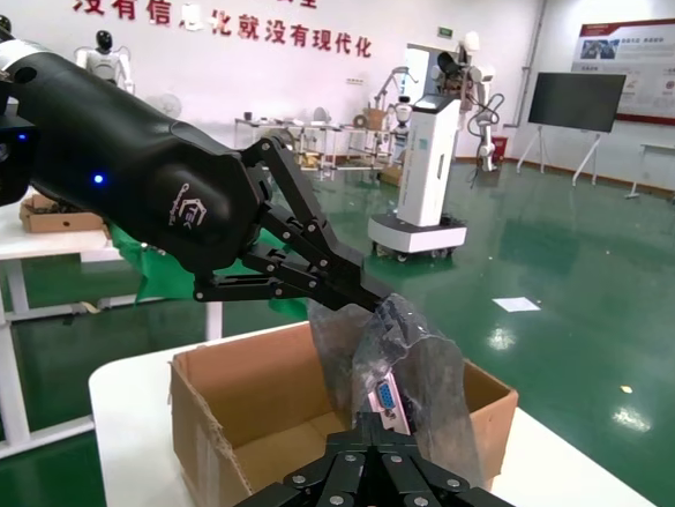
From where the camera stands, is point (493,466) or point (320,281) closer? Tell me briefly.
Point (320,281), by the look of it.
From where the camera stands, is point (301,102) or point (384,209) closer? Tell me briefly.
Point (384,209), by the look of it.
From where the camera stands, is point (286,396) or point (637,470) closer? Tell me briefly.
Point (286,396), by the look of it.
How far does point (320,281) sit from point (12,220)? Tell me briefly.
~5 ft
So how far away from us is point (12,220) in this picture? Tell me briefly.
About 4 ft from the camera.
